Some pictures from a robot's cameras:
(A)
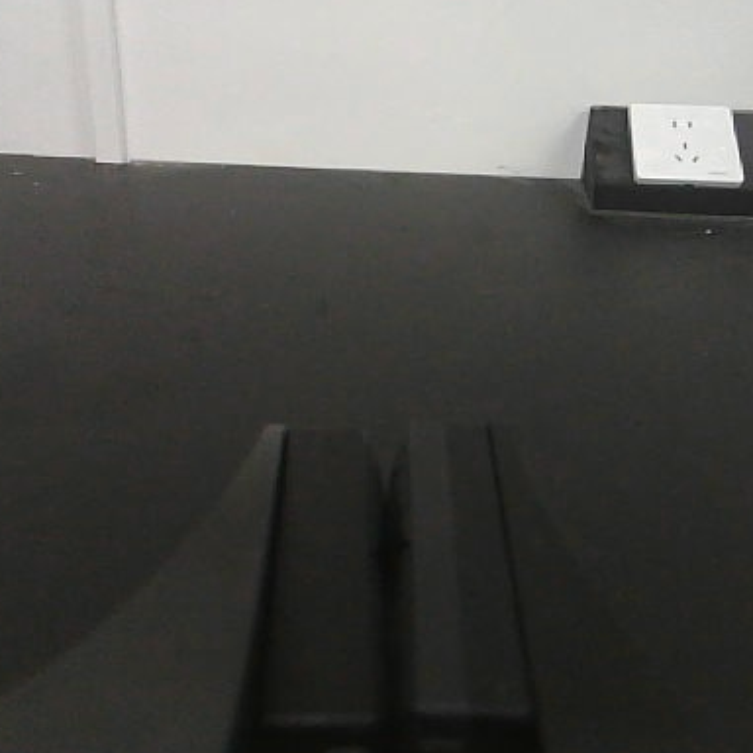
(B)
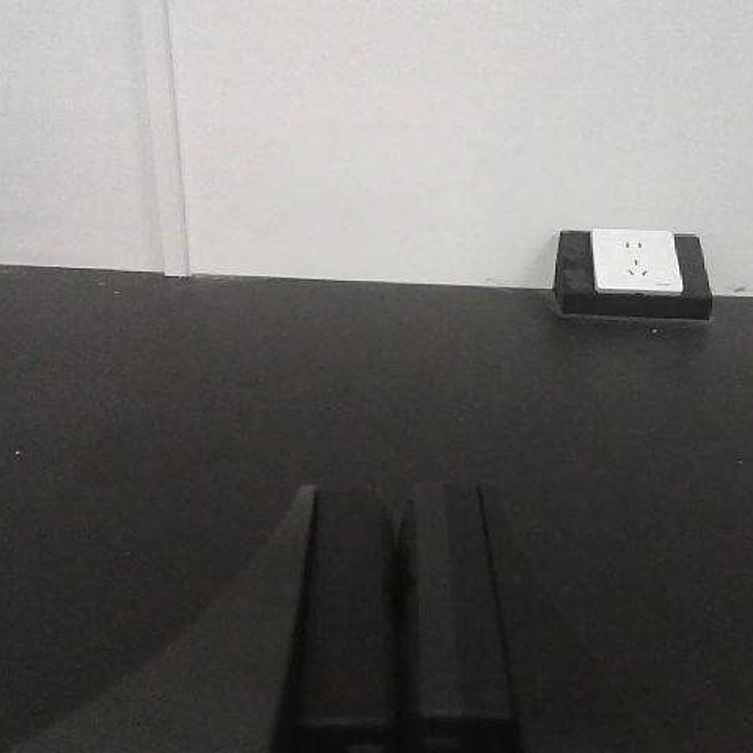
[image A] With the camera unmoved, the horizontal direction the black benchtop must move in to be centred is right.
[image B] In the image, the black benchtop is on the right.
